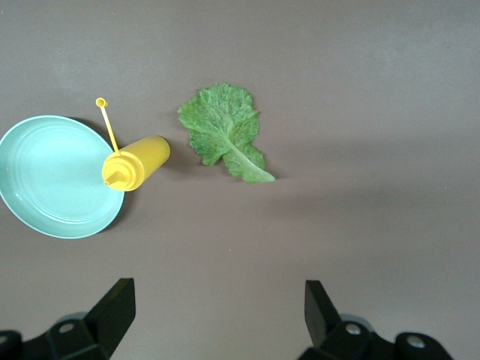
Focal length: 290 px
**If the camera image were accidentally flipped horizontally once, which side of the gripper would the yellow squeeze bottle at <137, 163> be on, left or right?
A) left
B) right**
B)

**Which way does the mint-green plate at <52, 176> travel if it's shoved inward, toward the photo's middle, right or left?
A) right
B) left**
A)

